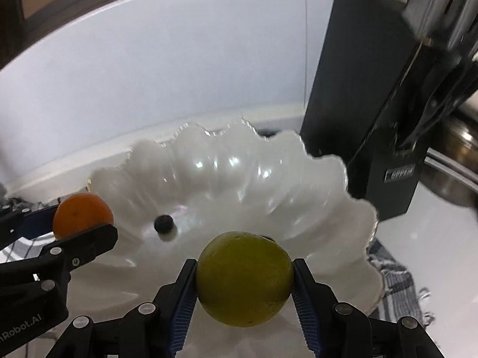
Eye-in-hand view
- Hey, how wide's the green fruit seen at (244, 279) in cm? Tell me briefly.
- My estimate is 4.5 cm.
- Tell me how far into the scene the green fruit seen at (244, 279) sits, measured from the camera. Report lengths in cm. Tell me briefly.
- Around 9.4 cm.
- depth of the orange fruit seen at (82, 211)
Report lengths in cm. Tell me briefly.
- Roughly 12.4 cm from the viewpoint.
